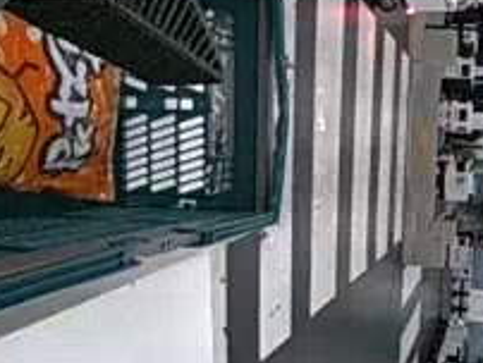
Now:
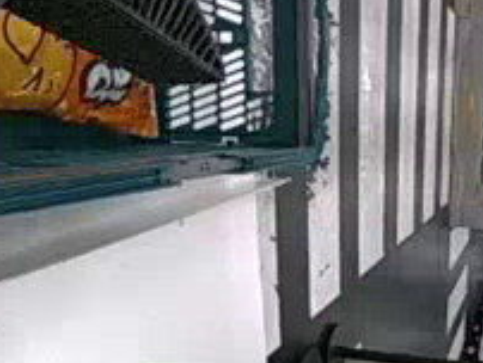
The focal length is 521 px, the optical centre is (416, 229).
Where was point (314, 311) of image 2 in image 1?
[264, 354]
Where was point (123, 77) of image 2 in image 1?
[83, 147]
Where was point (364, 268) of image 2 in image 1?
[315, 309]
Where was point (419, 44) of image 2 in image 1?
[374, 86]
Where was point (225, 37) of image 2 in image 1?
[187, 104]
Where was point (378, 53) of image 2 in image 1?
[334, 95]
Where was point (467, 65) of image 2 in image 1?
[420, 105]
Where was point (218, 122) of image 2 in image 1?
[177, 185]
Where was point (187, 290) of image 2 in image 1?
[137, 350]
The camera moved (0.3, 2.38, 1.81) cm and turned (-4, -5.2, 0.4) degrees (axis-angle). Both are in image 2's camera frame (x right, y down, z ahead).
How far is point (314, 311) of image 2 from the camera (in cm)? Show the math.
Match in image 1: (264, 354)
Lens distortion: small
Without the rotation = (264, 354) rotated by (4, 5.2, -0.4) degrees = (317, 315)
Parallax in y = 315 − 311 = 4 px, too small to triangulate
Depth ≈ 272.5 cm
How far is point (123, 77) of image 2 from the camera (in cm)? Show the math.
Match in image 1: (83, 147)
Lens distortion: small
Without the rotation = (83, 147) rotated by (4, 5.2, -0.4) degrees = (142, 117)
Parallax in y = 117 − 77 = 40 px
Pixels from centre = 117 − 229 = -112 px
Depth = (focal length × move down − pixels from centre × move ahead) / parallax = (521 × 2.38 − (-112) × 1.81) / 40 = (1239.98 − (-202.72)) / 40 = 1442.7 / 40 = 36.1 cm
